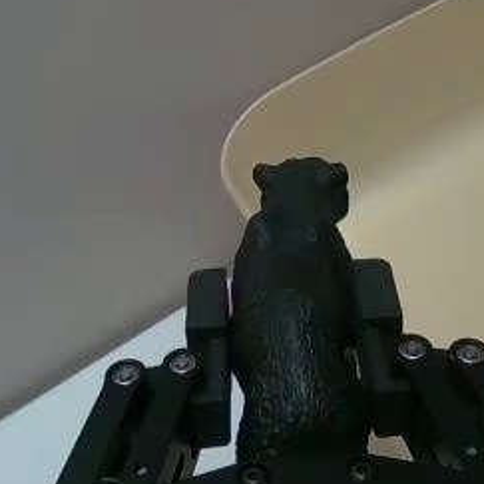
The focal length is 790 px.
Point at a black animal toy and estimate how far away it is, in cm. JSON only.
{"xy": [295, 236], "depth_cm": 17.0}
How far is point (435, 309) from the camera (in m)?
0.328
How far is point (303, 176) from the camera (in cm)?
18.2
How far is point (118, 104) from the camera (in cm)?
30.7
